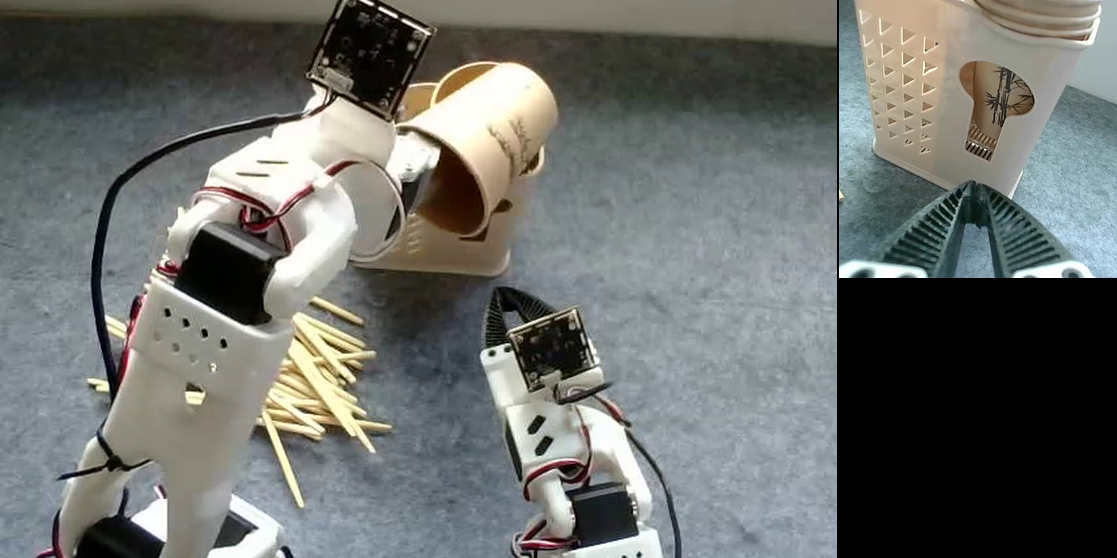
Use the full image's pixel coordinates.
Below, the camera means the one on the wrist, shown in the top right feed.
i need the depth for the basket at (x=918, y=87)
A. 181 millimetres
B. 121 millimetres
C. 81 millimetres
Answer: A. 181 millimetres
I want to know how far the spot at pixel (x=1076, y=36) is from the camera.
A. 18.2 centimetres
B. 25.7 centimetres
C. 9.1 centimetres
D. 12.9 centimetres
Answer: D. 12.9 centimetres
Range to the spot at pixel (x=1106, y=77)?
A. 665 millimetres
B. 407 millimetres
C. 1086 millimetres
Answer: B. 407 millimetres
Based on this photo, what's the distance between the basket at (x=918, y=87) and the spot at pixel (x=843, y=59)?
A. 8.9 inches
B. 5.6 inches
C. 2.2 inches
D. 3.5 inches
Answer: A. 8.9 inches
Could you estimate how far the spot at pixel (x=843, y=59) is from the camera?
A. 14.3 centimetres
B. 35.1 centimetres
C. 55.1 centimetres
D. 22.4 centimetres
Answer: B. 35.1 centimetres
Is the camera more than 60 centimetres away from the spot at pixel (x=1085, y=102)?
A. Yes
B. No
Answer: B. No
